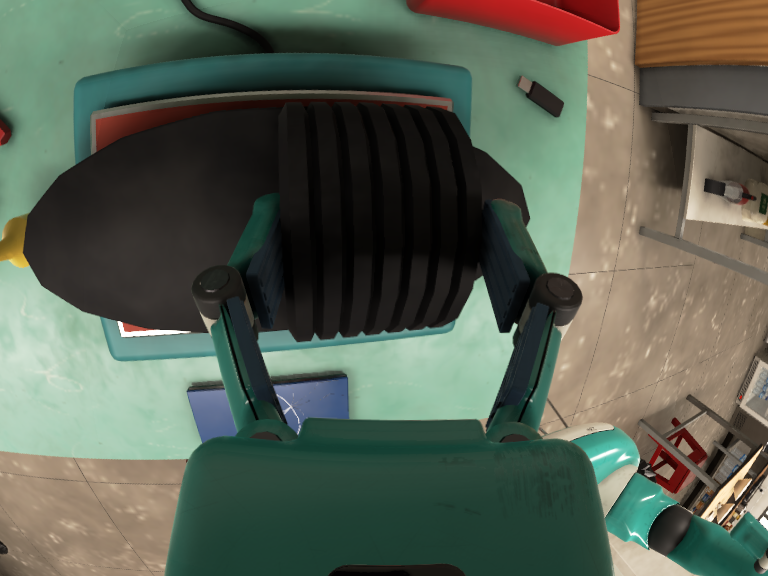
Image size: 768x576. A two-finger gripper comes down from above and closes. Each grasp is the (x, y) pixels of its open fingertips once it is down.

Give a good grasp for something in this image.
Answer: [[507, 84], [565, 109]]

